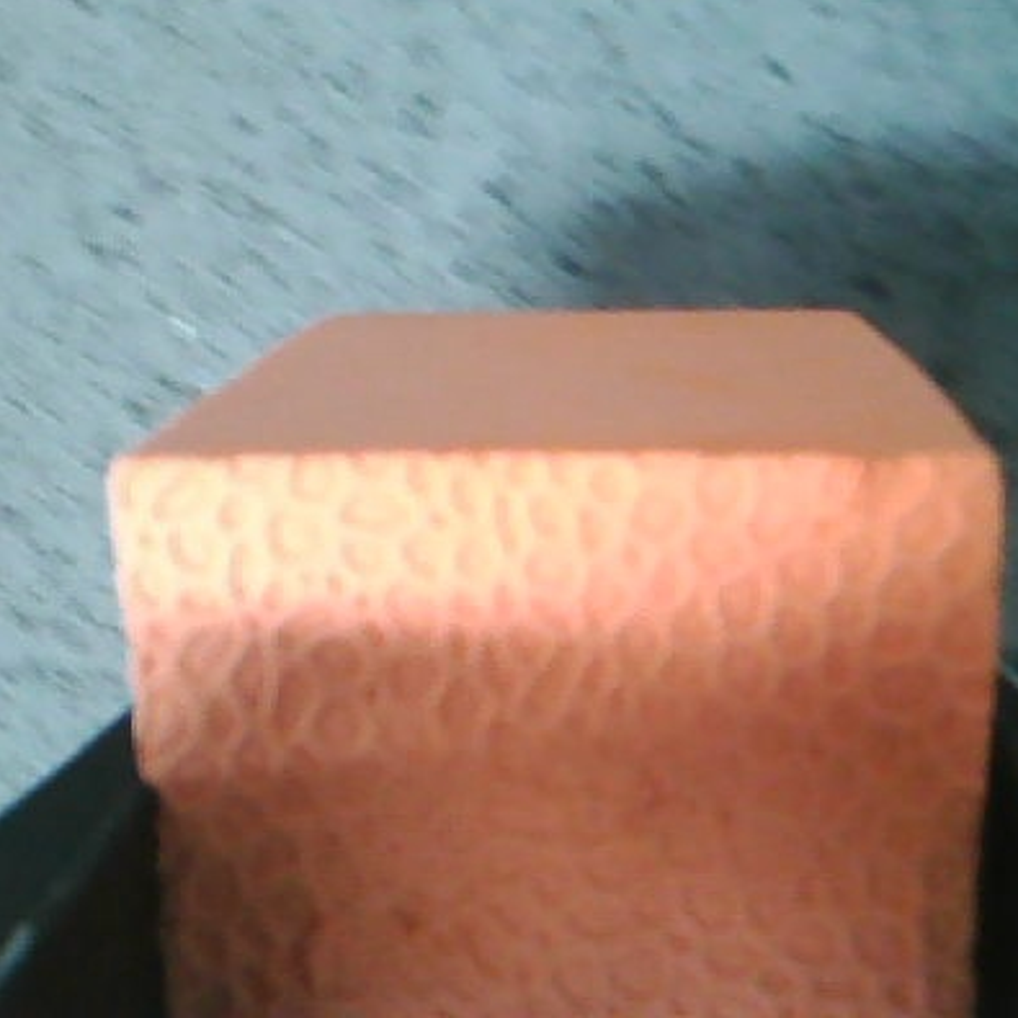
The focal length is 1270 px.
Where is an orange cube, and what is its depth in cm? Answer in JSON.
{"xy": [563, 637], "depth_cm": 8.7}
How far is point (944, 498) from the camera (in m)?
0.084
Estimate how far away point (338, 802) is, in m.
0.085
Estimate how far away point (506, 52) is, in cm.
18.0
